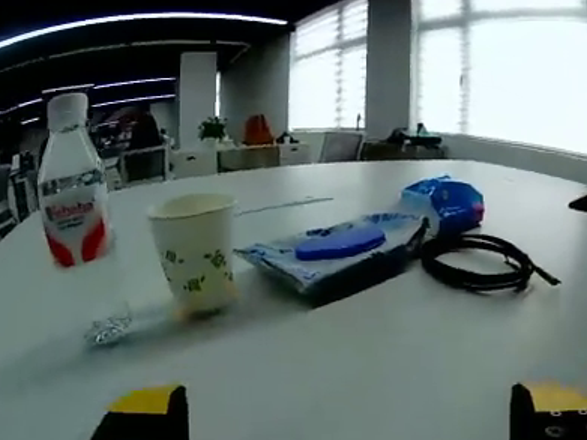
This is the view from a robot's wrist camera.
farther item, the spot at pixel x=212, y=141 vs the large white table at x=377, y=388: the spot at pixel x=212, y=141
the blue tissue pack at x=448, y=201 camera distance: 39.8cm
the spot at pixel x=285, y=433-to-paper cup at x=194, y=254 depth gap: 9.6cm
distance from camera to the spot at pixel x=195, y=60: 434.6cm
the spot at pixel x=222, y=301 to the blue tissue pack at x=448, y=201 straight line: 32.1cm
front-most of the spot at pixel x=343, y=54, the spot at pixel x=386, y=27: the spot at pixel x=386, y=27
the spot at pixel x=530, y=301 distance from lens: 21.4cm
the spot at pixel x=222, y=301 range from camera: 24.9cm
